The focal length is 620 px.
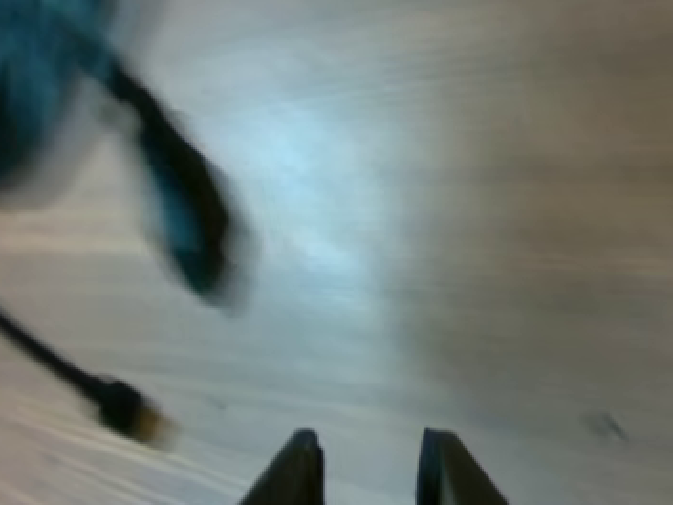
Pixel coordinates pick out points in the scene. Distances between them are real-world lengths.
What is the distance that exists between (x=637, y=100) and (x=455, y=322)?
143 millimetres

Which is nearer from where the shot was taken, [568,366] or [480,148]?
[568,366]

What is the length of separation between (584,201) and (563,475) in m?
0.134

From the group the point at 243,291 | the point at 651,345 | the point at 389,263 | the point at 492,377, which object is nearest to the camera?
the point at 651,345

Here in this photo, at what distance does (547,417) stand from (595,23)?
7.72 inches

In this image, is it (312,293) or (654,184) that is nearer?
(654,184)

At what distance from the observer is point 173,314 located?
0.445 metres

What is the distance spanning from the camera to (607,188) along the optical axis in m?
0.289

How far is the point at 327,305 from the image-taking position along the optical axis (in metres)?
0.374

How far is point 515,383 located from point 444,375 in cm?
3.9

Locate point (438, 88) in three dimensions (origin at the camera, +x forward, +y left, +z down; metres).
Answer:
(0.338, -0.057, -0.091)

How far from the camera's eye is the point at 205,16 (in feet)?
1.431

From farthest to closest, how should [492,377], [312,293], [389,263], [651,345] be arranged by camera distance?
[312,293]
[389,263]
[492,377]
[651,345]

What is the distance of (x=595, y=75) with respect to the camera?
0.961ft

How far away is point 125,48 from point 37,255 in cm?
18.8

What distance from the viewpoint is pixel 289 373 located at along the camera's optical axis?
388 millimetres

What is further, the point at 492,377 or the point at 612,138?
the point at 492,377

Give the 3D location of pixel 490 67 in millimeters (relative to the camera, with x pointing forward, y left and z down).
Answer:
(322, -82, -98)

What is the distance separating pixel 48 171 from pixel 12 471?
0.833 ft

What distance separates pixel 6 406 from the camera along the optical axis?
21.62 inches

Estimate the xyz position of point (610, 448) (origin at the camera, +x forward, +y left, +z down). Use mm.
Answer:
(286, -130, 92)

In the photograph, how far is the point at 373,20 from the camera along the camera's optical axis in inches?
14.25

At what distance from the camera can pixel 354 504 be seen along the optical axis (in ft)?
1.185
